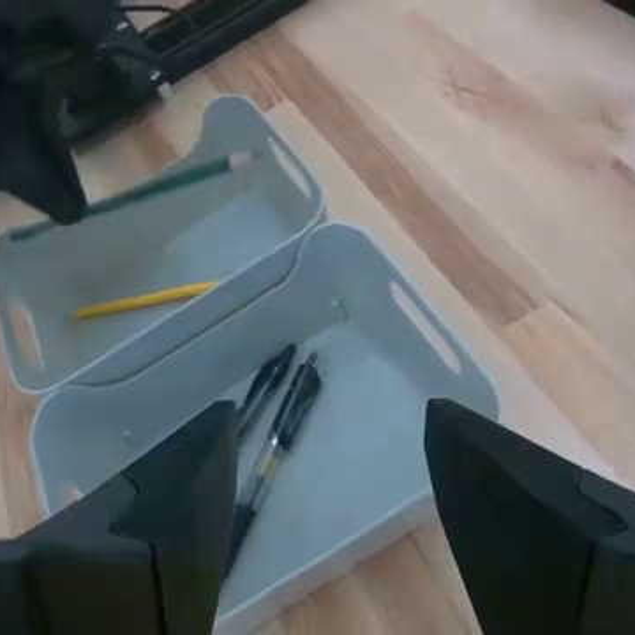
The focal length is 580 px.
**Question:** Camera's-eye view: which sideways move, right or left, would risk hitting the yellow pencil at x=120, y=306?
**Answer:** left

**Question:** Suppose the gripper grabbed at its current spot and missed the yellow pencil at x=120, y=306; from the camera's view, was the yellow pencil at x=120, y=306 to the right or left of the miss?
**Answer:** left

